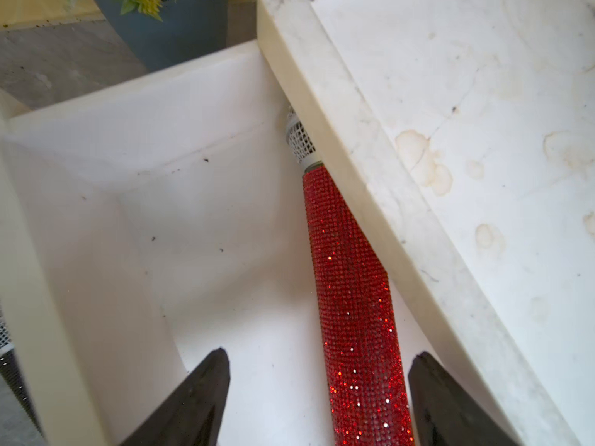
Input: How far past the fingertips, in the pointing direction, is the pulled-out white drawer at pixel x=22, y=255 (cm)?
Output: Approx. 1 cm.
Input: pointing at the pulled-out white drawer at pixel x=22, y=255: required horizontal and vertical move
(in cm)
Output: It needs 10 cm to the left and 4 cm up.
